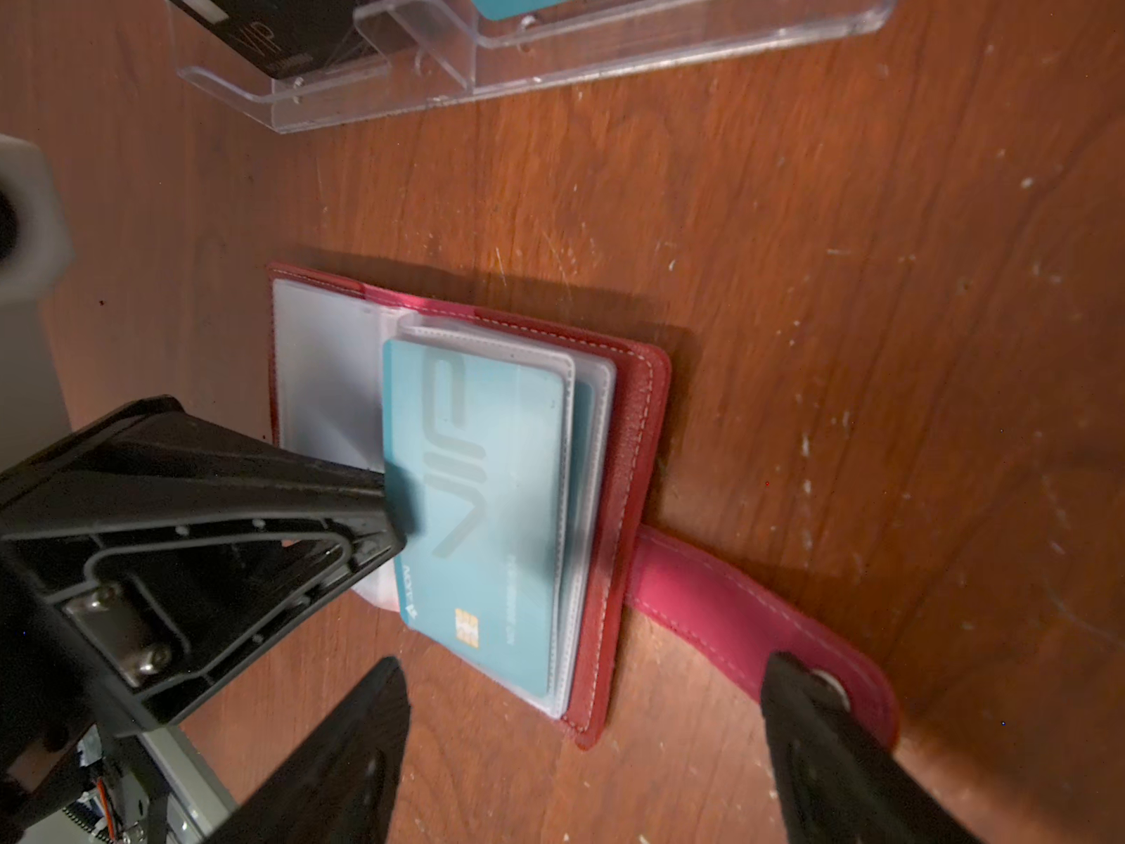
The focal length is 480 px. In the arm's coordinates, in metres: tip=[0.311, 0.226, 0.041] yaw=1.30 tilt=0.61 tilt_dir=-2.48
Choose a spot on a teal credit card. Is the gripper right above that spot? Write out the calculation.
Teal credit card: pixel (473, 414)
Where the gripper would land: (631, 618)
Offset right in the image ≈ -0.032 m
Offset up in the image ≈ 0.048 m
Image right, in the arm's axes = (cos(yaw), sin(yaw)) = (cos(1.30), sin(1.30)) = (0.267, 0.964)
Image up, in the arm's axes = (-sin(yaw), cos(yaw)) = (-0.964, 0.267)
Move = offset right · image right + offset up · image up = -0.032 · (0.267, 0.964) + 0.048 · (-0.964, 0.267) = (-0.055, -0.018) m
New position = tip + move = (0.311, 0.226) + (-0.055, -0.018) = (0.256, 0.208) m
Length of the move = √((-0.055)² + (-0.018)²) = 0.058 m
Lined up (within 0.02 m)? 0.058 ≥ 0.02, so no
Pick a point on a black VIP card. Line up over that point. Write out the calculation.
Black VIP card: pixel (295, 36)
Where the gripper would land: (631, 618)
Offset right in the image ≈ -0.109 m
Offset up in the image ≈ 0.151 m
Image right, in the arm's axes = (cos(yaw), sin(yaw)) = (cos(1.30), sin(1.30)) = (0.267, 0.964)
Image up, in the arm's axes = (-sin(yaw), cos(yaw)) = (-0.964, 0.267)
Move = offset right · image right + offset up · image up = -0.109 · (0.267, 0.964) + 0.151 · (-0.964, 0.267) = (-0.175, -0.065) m
New position = tip + move = (0.311, 0.226) + (-0.175, -0.065) = (0.136, 0.161) m
Length of the move = √((-0.175)² + (-0.065)²) = 0.187 m
Lined up before the move (within 0.02 m)? 0.187 ≥ 0.02, so no
